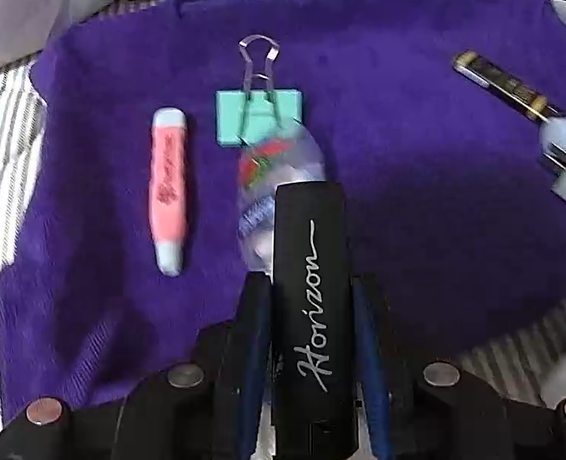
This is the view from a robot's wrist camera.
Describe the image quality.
Somewhat blurry and grainy.

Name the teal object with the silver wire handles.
It is a binder clip.

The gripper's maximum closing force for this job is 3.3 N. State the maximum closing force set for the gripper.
3.3 N

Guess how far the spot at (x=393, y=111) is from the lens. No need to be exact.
0.25 metres

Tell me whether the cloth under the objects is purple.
Yes, the cloth under the objects is purple.

